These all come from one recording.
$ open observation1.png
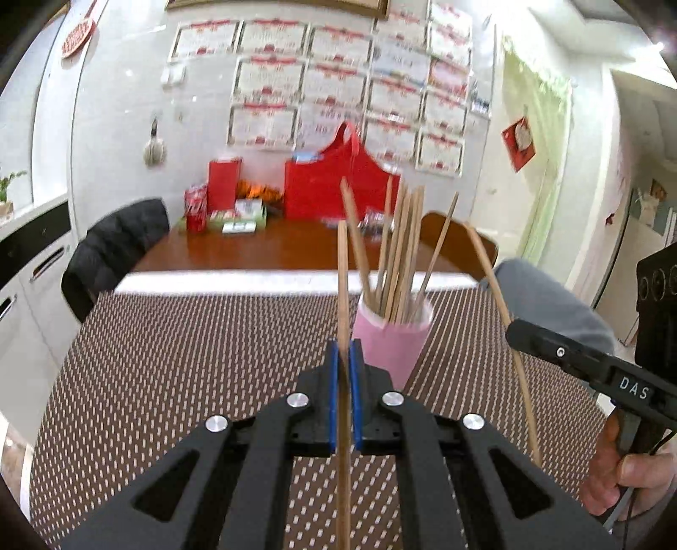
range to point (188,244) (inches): 23
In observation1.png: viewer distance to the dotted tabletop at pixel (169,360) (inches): 11
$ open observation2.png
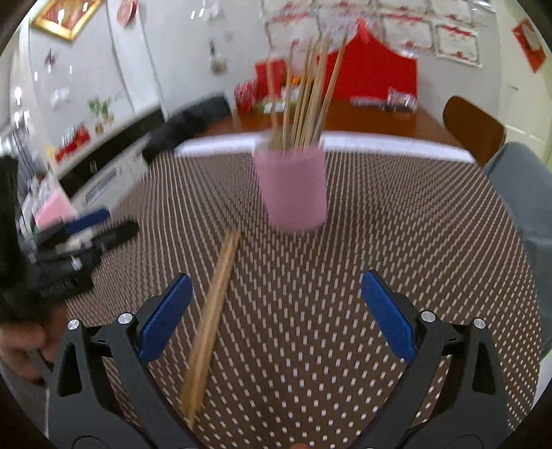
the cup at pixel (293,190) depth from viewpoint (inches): 9
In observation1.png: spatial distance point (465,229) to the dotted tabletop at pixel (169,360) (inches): 38
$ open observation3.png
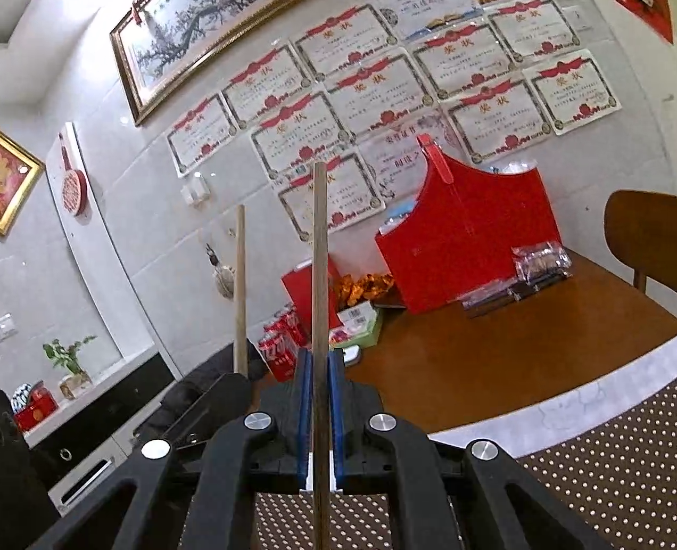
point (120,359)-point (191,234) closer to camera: point (191,234)
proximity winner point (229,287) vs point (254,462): point (254,462)
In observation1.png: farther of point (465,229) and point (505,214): point (505,214)
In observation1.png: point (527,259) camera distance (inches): 69
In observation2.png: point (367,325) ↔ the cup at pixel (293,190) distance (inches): 6
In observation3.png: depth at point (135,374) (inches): 44
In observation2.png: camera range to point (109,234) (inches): 5
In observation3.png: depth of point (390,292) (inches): 33
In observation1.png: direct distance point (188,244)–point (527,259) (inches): 89
